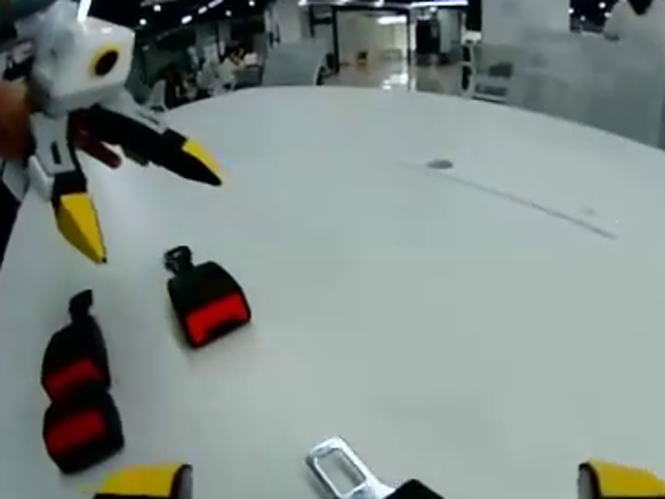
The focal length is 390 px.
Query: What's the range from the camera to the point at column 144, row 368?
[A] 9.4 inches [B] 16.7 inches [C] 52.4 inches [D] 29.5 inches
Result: [A] 9.4 inches
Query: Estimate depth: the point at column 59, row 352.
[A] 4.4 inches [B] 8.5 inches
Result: [B] 8.5 inches
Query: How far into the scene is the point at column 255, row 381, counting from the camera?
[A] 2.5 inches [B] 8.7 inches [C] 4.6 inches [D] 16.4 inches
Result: [B] 8.7 inches
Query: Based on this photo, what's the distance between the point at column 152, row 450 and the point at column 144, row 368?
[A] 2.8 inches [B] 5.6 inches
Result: [A] 2.8 inches
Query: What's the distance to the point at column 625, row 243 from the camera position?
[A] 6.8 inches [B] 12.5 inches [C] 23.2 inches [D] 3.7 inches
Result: [B] 12.5 inches
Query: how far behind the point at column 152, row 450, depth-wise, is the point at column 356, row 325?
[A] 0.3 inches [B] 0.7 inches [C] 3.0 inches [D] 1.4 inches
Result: [C] 3.0 inches
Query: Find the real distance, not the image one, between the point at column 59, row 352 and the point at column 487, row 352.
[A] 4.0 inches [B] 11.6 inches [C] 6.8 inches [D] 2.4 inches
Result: [B] 11.6 inches
